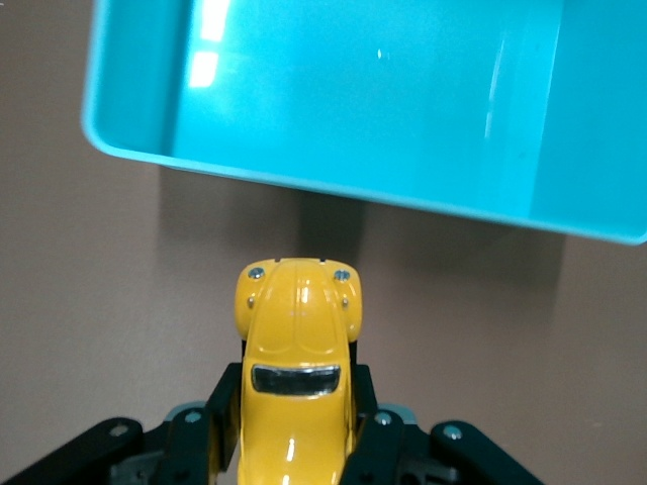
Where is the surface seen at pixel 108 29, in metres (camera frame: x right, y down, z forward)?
(-0.099, -0.097, 0.176)

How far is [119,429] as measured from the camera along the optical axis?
10.8cm

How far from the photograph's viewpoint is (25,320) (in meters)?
0.262

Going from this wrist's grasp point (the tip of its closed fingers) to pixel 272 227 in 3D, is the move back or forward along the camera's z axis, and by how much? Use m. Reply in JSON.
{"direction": "forward", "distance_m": 0.128}

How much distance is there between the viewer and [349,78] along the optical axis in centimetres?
29.8

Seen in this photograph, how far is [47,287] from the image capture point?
0.263m

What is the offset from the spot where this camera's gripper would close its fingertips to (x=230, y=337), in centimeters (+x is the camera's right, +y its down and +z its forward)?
(-6.0, 1.0, 12.6)

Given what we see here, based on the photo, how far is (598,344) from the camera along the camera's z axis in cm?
35.6

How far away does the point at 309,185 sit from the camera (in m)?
0.220

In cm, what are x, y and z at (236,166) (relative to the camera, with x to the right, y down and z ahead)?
(-6.5, -5.7, 28.4)

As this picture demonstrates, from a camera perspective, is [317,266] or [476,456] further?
[317,266]

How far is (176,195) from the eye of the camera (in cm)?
27.7

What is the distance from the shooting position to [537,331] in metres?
0.343

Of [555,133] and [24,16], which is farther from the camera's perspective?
[555,133]

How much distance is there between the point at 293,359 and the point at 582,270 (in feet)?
1.067

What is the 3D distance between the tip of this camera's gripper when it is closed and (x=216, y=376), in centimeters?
14.9

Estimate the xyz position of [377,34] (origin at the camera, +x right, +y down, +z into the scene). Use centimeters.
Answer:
(4.0, -16.2, 30.0)

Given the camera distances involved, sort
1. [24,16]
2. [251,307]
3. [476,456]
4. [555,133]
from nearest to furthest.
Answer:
[476,456] < [251,307] < [24,16] < [555,133]

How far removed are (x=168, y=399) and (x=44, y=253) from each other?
0.435ft

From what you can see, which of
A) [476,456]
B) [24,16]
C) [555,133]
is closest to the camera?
[476,456]

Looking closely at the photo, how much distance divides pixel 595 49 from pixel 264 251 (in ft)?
0.956

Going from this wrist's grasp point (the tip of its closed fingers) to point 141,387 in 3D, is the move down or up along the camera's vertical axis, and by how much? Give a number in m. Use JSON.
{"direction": "down", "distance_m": 0.043}

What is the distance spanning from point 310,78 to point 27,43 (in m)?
0.187

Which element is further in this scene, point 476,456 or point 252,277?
point 252,277

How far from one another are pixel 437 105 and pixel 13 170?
0.307 meters

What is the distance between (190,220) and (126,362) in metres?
0.110

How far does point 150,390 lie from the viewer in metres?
0.280
